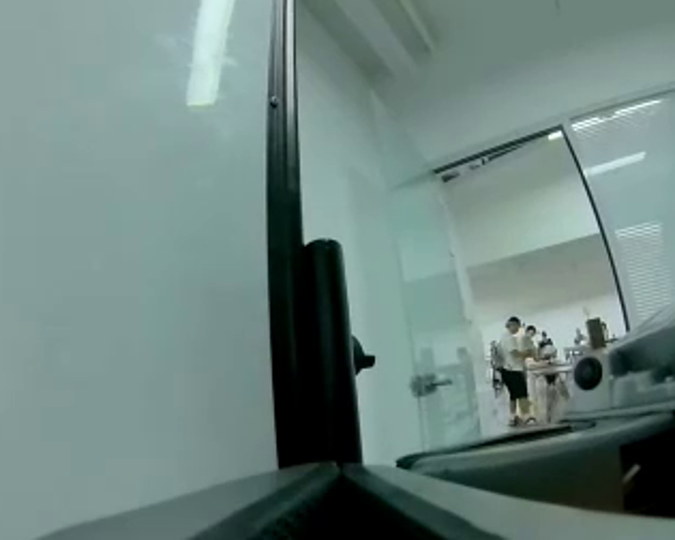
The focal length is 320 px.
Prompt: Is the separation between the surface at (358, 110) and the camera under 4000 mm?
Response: yes

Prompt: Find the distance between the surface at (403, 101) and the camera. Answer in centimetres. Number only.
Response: 235.8

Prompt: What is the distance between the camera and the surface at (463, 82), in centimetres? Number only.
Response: 209.9

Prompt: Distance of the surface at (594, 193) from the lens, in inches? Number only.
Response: 59.4

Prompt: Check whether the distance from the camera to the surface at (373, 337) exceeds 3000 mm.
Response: no

